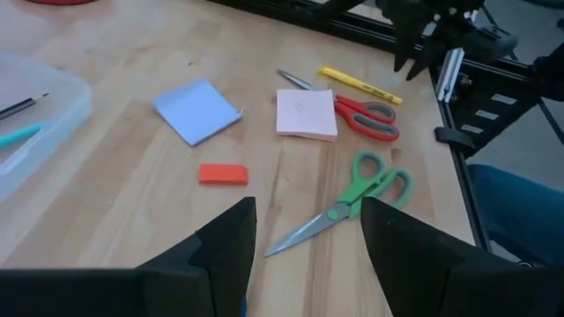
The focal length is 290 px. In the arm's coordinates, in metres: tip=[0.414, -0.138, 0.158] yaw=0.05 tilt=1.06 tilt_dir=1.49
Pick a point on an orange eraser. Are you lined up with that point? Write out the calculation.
Orange eraser: at (222, 173)
Going straight down, the gripper lands at: (251, 308)
Error right in the picture ≈ -0.041 m
Error up in the picture ≈ 0.124 m
Picture right, in the arm's axes = (cos(yaw), sin(yaw)) = (cos(0.05), sin(0.05)) = (0.999, 0.050)
Picture up, in the arm's axes = (-sin(yaw), cos(yaw)) = (-0.050, 0.999)
Move = error right × picture right + error up × picture up = -0.041 × (0.999, 0.050) + 0.124 × (-0.050, 0.999) = (-0.047, 0.122) m
Goal = tip + move = (0.414, -0.138) + (-0.047, 0.122) = (0.367, -0.016) m
Distance to move = √((-0.047)² + 0.122²) = 0.131 m
Lined up (within 0.02 m)? 0.131 ≥ 0.02, so no
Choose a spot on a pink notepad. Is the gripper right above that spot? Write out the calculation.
Pink notepad: at (306, 113)
Going straight down, the gripper lands at: (251, 308)
Error right in the picture ≈ 0.050 m
Error up in the picture ≈ 0.227 m
Picture right, in the arm's axes = (cos(yaw), sin(yaw)) = (cos(0.05), sin(0.05)) = (0.999, 0.050)
Picture up, in the arm's axes = (-sin(yaw), cos(yaw)) = (-0.050, 0.999)
Move = error right × picture right + error up × picture up = 0.050 × (0.999, 0.050) + 0.227 × (-0.050, 0.999) = (0.039, 0.229) m
Goal = tip + move = (0.414, -0.138) + (0.039, 0.229) = (0.453, 0.091) m
Distance to move = √(0.039² + 0.229²) = 0.232 m
Lined up (within 0.02 m)? 0.232 ≥ 0.02, so no
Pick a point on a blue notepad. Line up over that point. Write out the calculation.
Blue notepad: at (198, 109)
Going straight down, the gripper lands at: (251, 308)
Error right in the picture ≈ -0.082 m
Error up in the picture ≈ 0.211 m
Picture right, in the arm's axes = (cos(yaw), sin(yaw)) = (cos(0.05), sin(0.05)) = (0.999, 0.050)
Picture up, in the arm's axes = (-sin(yaw), cos(yaw)) = (-0.050, 0.999)
Move = error right × picture right + error up × picture up = -0.082 × (0.999, 0.050) + 0.211 × (-0.050, 0.999) = (-0.092, 0.207) m
Goal = tip + move = (0.414, -0.138) + (-0.092, 0.207) = (0.322, 0.069) m
Distance to move = √((-0.092)² + 0.207²) = 0.227 m
Lined up before the move (within 0.02 m)? 0.227 ≥ 0.02, so no
